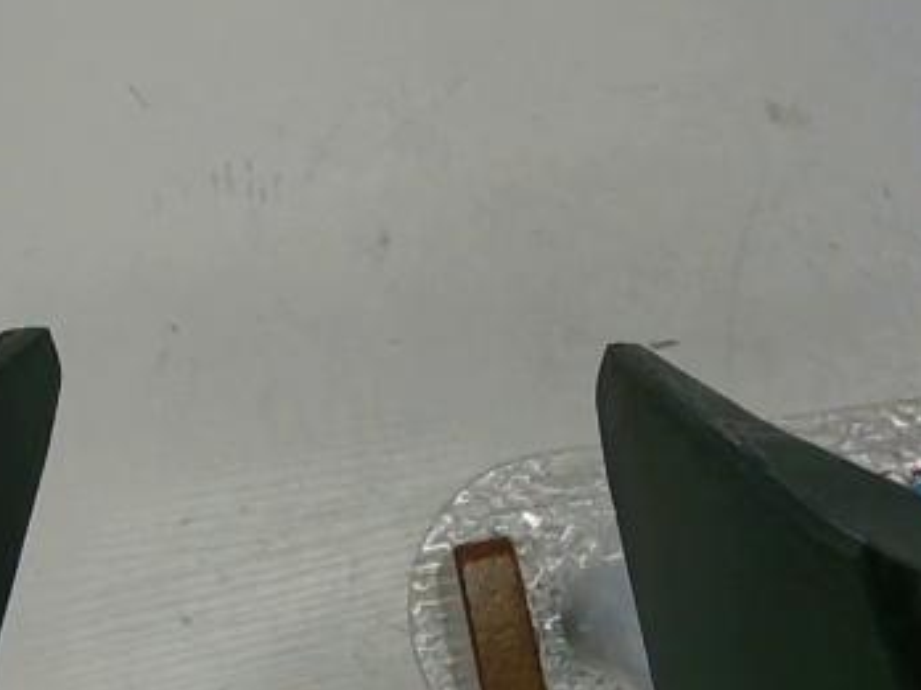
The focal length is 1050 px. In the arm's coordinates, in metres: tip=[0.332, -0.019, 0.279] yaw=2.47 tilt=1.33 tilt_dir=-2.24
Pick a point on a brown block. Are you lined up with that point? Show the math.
Brown block: at (488, 572)
Spot straight below the gripper: (340, 596)
Offset right in the image ≈ 0.045 m
Offset up in the image ≈ -0.002 m
Image right, in the arm's axes = (cos(yaw), sin(yaw)) = (cos(2.47), sin(2.47)) = (-0.783, 0.622)
Image up, in the arm's axes = (-sin(yaw), cos(yaw)) = (-0.622, -0.783)
Move = offset right * image right + offset up * image up = 0.045 * (-0.783, 0.622) + (-0.002) * (-0.622, -0.783) = (-0.034, 0.030) m
New position = tip + move = (0.332, -0.019) + (-0.034, 0.030) = (0.298, 0.011) m
Distance to move = sqrt((-0.034)^2 + 0.030^2) = 0.045 m
Lined up (within 0.02 m)? 0.045 >= 0.02, so no
